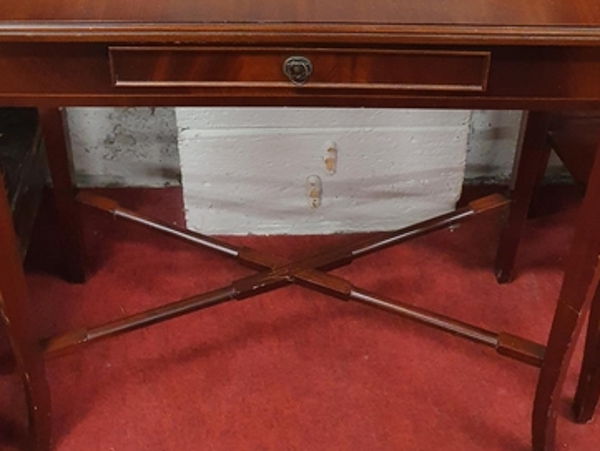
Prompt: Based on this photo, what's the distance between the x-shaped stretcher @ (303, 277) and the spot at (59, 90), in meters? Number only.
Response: 0.569

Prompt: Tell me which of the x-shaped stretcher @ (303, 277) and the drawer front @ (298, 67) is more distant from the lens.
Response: x-shaped stretcher

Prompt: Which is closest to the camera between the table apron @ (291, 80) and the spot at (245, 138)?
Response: table apron @ (291, 80)

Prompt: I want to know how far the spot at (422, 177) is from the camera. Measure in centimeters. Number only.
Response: 230.0

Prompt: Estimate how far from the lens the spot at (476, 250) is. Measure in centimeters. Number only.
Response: 231.9

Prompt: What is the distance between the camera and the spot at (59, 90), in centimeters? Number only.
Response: 160.6

